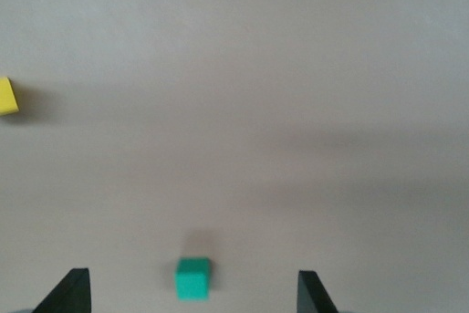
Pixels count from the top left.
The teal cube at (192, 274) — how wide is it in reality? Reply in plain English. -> The true width of the teal cube at (192, 274) is 5.3cm.
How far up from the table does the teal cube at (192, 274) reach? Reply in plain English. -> As it sits, the teal cube at (192, 274) is 4.7cm tall.
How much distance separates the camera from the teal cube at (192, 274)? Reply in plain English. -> The depth of the teal cube at (192, 274) is 55.6cm.
